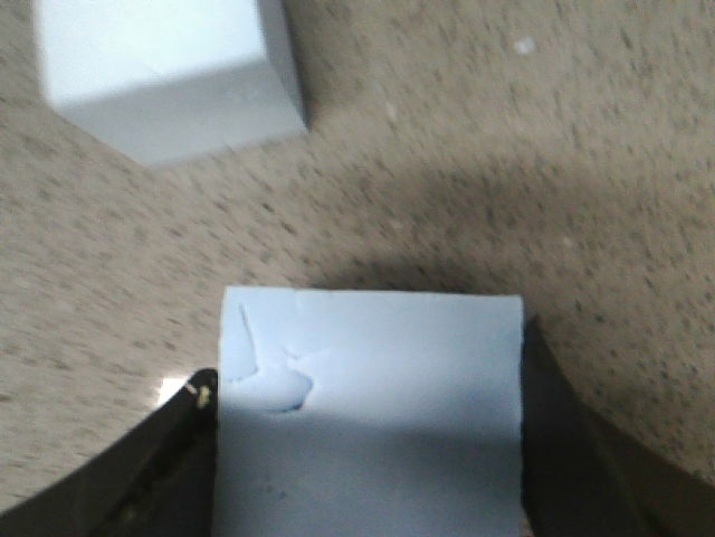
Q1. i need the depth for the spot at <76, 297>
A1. 19.8 centimeters

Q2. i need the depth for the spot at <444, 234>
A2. 18.8 centimeters

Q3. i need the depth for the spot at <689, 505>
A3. 6.5 centimeters

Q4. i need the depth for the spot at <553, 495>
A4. 9.1 centimeters

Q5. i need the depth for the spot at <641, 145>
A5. 18.6 centimeters

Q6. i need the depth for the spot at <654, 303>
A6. 17.8 centimeters

